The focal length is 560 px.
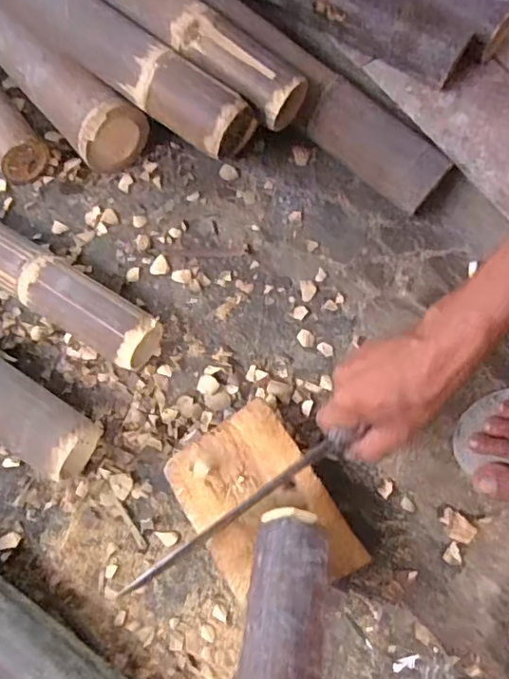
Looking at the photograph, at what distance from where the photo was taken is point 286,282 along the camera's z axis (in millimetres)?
602

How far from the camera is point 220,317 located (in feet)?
1.933

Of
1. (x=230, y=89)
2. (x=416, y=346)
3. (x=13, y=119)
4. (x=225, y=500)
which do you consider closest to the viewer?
(x=416, y=346)

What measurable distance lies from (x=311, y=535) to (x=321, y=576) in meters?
0.031

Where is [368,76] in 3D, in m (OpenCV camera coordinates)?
(0.129, -0.300, 0.659)

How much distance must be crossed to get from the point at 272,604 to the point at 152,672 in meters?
0.173

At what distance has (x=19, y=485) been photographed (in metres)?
0.525

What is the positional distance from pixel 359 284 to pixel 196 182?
21.9 cm

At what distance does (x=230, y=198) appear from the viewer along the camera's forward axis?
25.16 inches

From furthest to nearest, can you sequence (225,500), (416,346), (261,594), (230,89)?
(230,89) → (225,500) → (416,346) → (261,594)

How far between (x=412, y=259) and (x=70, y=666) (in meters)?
0.497

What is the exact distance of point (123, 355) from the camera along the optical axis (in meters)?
0.519

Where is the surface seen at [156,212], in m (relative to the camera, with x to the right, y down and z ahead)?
(-0.111, -0.141, 0.628)

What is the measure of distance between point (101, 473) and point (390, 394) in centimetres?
27.9

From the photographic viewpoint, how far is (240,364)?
574 mm

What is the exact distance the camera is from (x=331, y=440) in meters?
0.471

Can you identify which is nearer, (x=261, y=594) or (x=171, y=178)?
(x=261, y=594)

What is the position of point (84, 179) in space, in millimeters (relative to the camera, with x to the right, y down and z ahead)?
(-196, -182, 644)

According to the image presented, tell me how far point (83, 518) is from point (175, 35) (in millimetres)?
474

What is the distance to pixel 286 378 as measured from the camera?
1.859 ft

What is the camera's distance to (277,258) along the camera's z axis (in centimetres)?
61.3

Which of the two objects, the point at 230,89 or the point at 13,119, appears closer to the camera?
the point at 230,89
